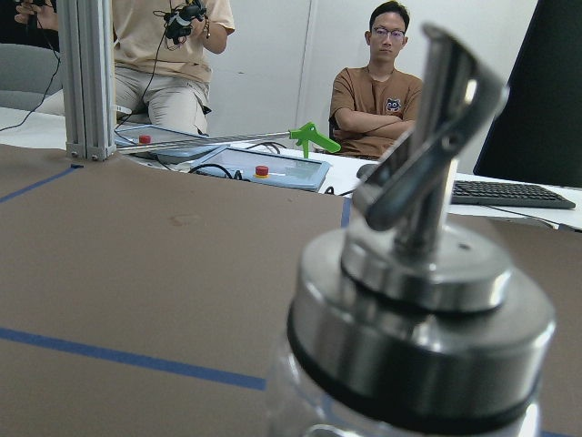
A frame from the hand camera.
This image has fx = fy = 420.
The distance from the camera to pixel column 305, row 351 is 81 mm.
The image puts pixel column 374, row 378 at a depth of 71 mm.
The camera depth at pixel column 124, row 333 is 303 mm.
